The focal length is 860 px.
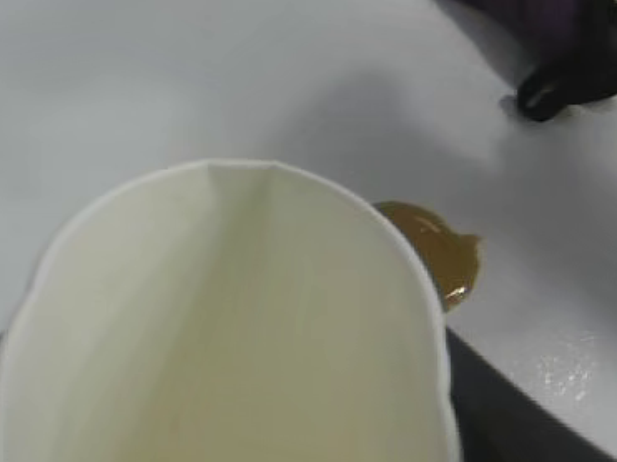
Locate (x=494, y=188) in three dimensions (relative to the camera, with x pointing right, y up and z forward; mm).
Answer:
(76, 18, 362)

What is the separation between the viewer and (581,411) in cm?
33.7

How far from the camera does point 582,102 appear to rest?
37.9 cm

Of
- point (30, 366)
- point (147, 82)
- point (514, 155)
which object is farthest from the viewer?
point (514, 155)

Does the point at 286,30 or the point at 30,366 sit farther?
the point at 286,30

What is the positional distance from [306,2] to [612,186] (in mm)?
152

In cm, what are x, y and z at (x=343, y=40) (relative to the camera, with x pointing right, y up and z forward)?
(1.5, 8.1, 36.5)

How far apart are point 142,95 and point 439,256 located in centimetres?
13.2

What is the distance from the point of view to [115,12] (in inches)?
13.27

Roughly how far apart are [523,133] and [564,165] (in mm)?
22

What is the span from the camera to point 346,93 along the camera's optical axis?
35.7 centimetres

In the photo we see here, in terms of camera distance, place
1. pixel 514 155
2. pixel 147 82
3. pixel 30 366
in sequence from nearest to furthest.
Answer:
pixel 30 366 < pixel 147 82 < pixel 514 155

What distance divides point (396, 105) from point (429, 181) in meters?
0.036

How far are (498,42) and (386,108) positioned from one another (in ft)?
0.224

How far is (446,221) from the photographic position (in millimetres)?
349

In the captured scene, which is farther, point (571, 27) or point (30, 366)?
point (571, 27)

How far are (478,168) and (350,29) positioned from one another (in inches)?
3.16

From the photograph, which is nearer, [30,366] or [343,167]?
[30,366]

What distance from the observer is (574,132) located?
1.260 ft

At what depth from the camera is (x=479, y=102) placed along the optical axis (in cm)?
37.5

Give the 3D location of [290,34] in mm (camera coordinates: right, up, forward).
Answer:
(-8, 83, 358)

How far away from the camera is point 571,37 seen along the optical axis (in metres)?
0.365

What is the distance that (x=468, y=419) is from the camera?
3.69 inches
